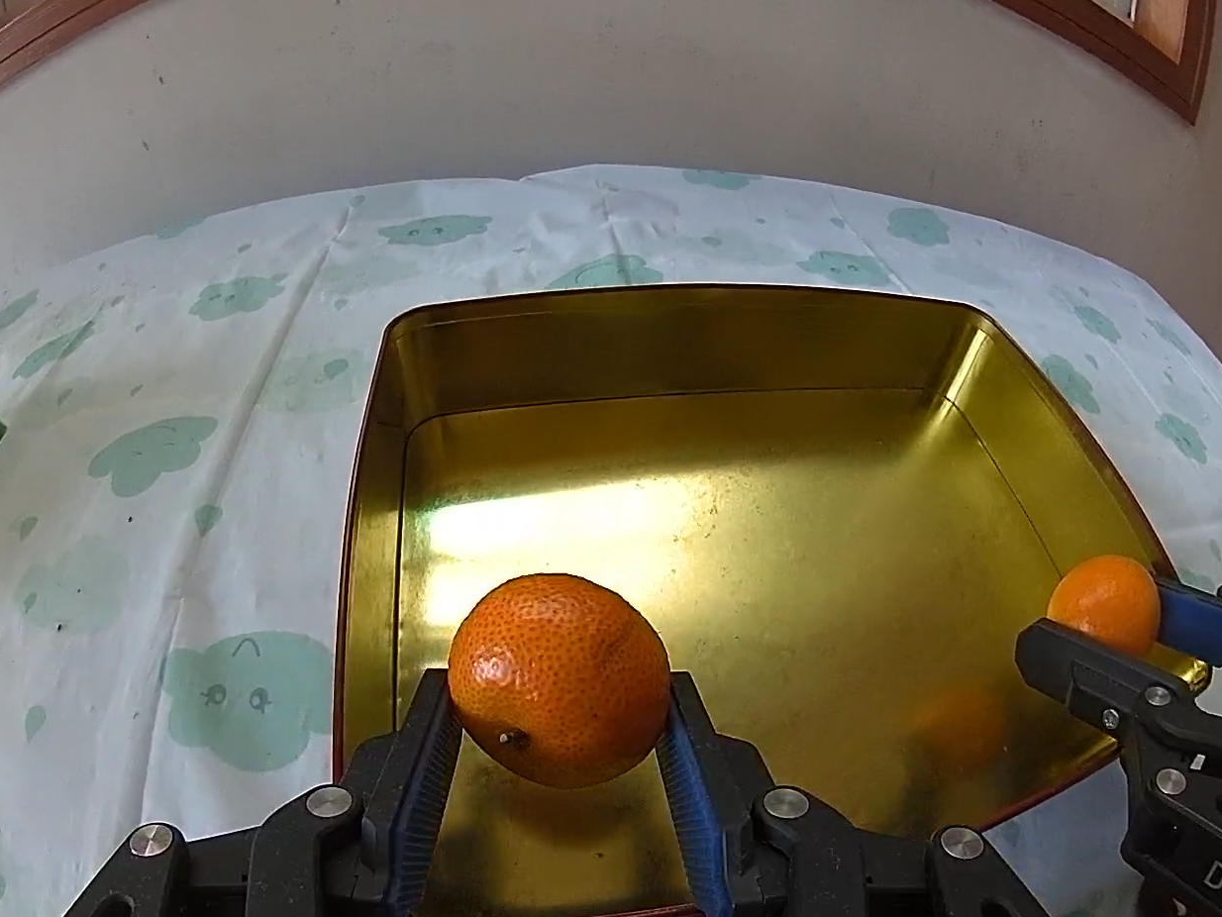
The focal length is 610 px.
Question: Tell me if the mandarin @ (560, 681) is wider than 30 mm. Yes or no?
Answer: Yes.

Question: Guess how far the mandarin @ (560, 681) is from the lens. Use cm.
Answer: Looks like 9.6 cm.

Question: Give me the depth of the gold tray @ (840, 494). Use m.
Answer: The depth is 0.200 m.

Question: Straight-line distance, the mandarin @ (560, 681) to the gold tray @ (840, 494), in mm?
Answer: I get 149 mm.

